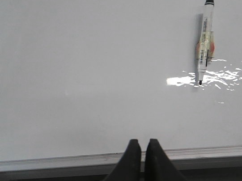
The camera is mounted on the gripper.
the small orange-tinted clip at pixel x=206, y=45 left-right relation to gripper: right
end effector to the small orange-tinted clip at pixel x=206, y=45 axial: 260 millimetres
